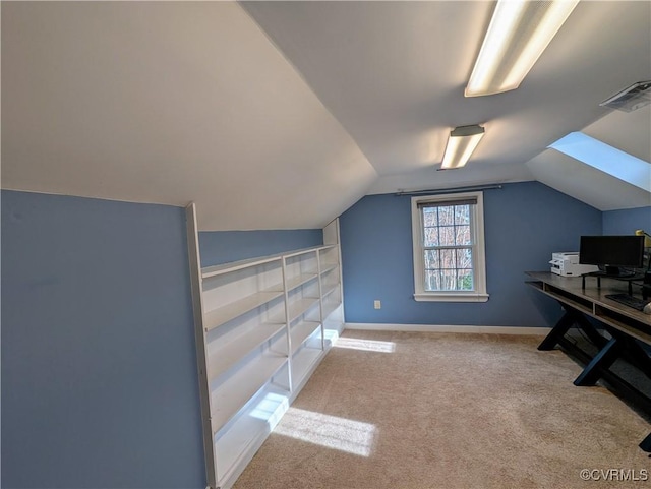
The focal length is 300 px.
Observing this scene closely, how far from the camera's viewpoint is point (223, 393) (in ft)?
6.85

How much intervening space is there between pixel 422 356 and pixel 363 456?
1.75 meters

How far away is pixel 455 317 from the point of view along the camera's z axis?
4.22 meters

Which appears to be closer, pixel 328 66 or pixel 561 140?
pixel 328 66

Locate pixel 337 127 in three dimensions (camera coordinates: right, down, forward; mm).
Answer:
(80, -805, 2037)

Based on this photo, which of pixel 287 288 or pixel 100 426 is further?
pixel 287 288

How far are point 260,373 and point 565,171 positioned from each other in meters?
3.68

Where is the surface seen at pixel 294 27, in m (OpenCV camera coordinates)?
(-0.11, -0.79, 1.08)

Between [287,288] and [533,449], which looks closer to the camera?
[533,449]

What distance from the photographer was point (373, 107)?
178 centimetres

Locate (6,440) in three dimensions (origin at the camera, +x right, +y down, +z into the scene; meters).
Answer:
(-0.94, 0.58, 0.87)

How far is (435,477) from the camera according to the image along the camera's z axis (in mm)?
1799

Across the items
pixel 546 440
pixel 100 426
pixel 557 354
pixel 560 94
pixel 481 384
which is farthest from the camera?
pixel 557 354

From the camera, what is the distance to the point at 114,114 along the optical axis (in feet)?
3.13

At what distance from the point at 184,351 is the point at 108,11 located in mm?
1478

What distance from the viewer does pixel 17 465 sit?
89 cm

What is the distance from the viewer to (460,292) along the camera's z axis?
13.8 feet

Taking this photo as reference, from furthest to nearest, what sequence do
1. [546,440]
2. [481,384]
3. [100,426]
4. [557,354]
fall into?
1. [557,354]
2. [481,384]
3. [546,440]
4. [100,426]

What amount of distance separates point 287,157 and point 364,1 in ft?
3.42

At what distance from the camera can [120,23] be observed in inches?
30.5

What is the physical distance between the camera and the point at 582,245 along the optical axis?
9.55ft

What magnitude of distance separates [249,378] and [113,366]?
4.06 ft

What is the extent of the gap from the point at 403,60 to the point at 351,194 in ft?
8.28
